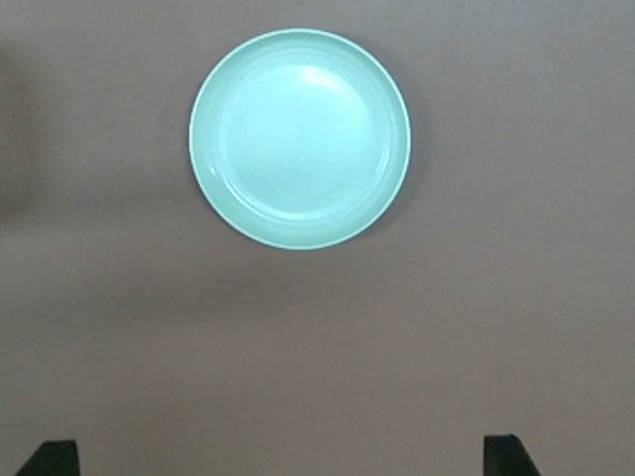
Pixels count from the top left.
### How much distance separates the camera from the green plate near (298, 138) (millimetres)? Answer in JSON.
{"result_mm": 619}

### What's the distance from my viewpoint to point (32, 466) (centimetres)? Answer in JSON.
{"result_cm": 13.0}

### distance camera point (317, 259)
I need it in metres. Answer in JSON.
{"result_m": 0.660}

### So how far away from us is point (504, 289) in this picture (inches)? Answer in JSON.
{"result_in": 26.1}

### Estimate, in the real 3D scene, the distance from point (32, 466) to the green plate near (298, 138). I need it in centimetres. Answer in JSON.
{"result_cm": 50.8}

